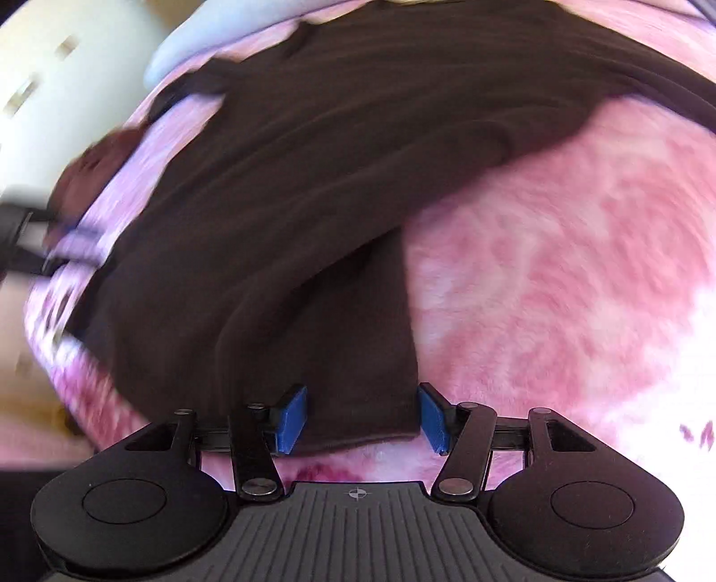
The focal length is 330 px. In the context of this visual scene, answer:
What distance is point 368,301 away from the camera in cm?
15.6

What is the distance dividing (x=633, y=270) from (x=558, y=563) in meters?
0.173

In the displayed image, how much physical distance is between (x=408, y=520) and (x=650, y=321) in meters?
0.169

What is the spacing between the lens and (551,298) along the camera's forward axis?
0.153 metres

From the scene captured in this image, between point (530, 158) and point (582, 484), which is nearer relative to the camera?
point (582, 484)

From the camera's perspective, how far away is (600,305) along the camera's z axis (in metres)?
0.142

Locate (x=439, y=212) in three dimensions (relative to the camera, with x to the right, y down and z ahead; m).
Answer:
(0.042, -0.054, 0.173)

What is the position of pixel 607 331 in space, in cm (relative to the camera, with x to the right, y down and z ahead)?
(12.5, 1.0, 13.7)

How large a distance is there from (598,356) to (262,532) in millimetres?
163

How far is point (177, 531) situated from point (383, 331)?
0.121 m

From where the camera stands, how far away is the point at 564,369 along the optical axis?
0.140 meters

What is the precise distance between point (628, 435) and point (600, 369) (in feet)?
0.123

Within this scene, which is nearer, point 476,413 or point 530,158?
point 476,413

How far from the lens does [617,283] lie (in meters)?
0.142

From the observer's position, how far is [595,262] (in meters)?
0.150

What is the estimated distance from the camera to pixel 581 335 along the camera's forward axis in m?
0.142

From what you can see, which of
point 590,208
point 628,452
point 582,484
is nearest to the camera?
point 582,484

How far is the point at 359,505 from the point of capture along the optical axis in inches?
2.03

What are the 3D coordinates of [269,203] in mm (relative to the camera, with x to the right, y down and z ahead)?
(-56, -65, 186)

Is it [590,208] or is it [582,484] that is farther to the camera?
[590,208]

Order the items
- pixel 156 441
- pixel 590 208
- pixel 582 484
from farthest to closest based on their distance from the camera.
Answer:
1. pixel 590 208
2. pixel 156 441
3. pixel 582 484

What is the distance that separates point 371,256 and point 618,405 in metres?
0.146

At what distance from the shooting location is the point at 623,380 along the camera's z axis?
0.415 feet
